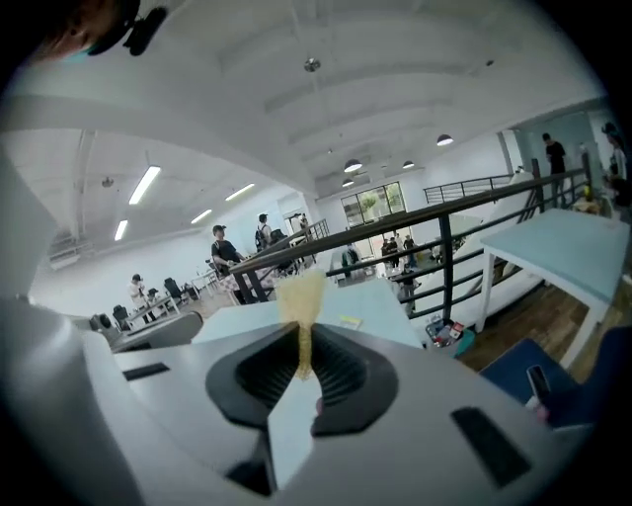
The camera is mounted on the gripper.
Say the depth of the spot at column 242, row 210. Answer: 5.51 metres
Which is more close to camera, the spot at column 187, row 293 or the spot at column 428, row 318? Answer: the spot at column 428, row 318
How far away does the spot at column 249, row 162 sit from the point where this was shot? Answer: 1.74 metres
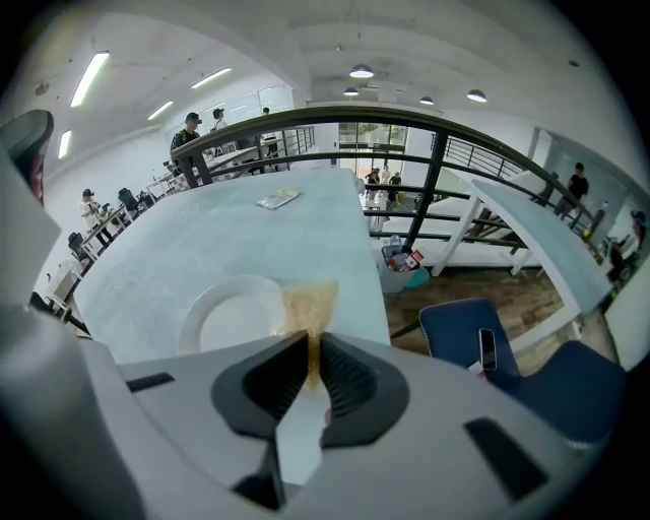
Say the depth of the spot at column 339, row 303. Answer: 0.18 metres
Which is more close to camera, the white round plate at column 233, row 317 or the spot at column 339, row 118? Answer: the white round plate at column 233, row 317
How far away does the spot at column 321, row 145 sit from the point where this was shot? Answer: 5.69 metres
